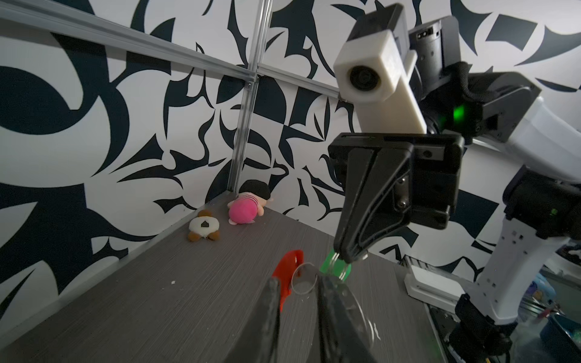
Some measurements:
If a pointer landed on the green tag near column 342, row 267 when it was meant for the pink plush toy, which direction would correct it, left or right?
left
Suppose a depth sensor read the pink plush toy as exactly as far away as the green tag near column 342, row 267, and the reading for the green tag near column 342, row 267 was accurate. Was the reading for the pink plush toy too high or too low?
too low
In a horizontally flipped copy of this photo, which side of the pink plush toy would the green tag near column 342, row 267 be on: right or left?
left
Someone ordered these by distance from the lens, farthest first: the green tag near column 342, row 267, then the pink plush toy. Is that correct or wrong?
wrong
